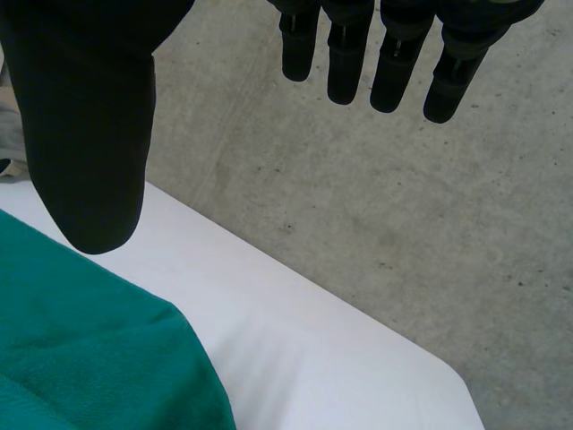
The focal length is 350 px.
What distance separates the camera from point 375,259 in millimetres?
708

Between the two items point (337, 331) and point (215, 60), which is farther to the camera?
point (215, 60)

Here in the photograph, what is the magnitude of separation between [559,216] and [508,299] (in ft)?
0.57

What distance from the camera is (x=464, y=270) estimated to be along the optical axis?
2.203 feet

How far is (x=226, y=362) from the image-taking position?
39.5 cm

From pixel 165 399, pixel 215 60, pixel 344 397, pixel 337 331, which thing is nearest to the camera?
pixel 165 399

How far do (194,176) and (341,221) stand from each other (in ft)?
1.09

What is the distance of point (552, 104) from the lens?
1.961 ft

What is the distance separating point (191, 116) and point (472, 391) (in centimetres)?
81.1

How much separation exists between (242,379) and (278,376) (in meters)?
0.05

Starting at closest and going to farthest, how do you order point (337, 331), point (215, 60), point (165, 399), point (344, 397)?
point (165, 399) < point (344, 397) < point (337, 331) < point (215, 60)

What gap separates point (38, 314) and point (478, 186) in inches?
26.86

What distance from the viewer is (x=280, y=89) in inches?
27.59

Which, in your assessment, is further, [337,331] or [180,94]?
[180,94]

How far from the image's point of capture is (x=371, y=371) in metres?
0.53

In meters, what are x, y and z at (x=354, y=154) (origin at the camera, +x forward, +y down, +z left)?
(0.687, -0.112, -0.137)

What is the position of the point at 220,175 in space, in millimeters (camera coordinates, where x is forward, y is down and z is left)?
(758, -79, 134)

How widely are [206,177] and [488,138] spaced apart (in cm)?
55.6

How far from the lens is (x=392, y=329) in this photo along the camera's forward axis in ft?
2.37

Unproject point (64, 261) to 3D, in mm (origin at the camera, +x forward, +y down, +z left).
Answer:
(408, 57, 256)

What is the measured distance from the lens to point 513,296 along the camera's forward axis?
658mm

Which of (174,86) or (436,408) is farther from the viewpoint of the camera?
(174,86)

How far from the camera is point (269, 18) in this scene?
684 millimetres
